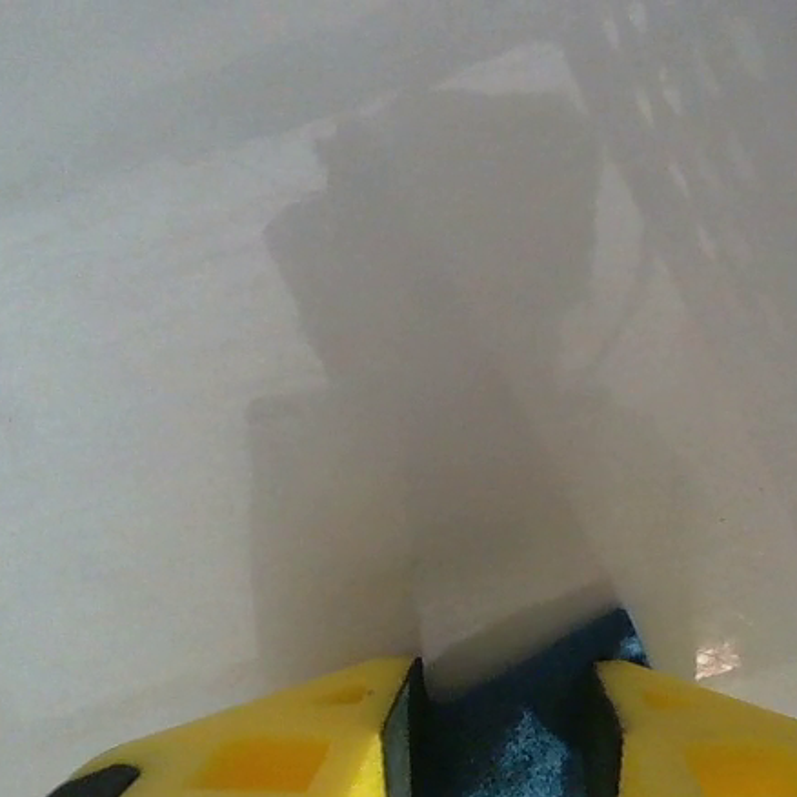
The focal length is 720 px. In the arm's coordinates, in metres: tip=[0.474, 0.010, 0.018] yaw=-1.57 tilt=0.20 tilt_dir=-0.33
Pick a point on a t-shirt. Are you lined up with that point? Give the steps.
T-shirt: at (504, 772)
Going straight down, the gripper lands at: (503, 692)
Offset right in the image ≈ 0.000 m
Offset up in the image ≈ -0.009 m
Image right, in the arm's axes = (cos(yaw), sin(yaw)) = (cos(-1.57), sin(-1.57)) = (0.001, -1.000)
Image up, in the arm's axes = (-sin(yaw), cos(yaw)) = (1.000, 0.001)
Move = offset right × image right + offset up × image up = 0.000 × (0.001, -1.000) + (-0.009) × (1.000, 0.001) = (-0.009, 0.000) m
Target = tip + move = (0.474, 0.010) + (-0.009, 0.000) = (0.465, 0.010) m
Distance to move = √((-0.009)² + 0.000²) = 0.009 m
Lined up (within 0.02 m)? 0.009 < 0.02, so yes
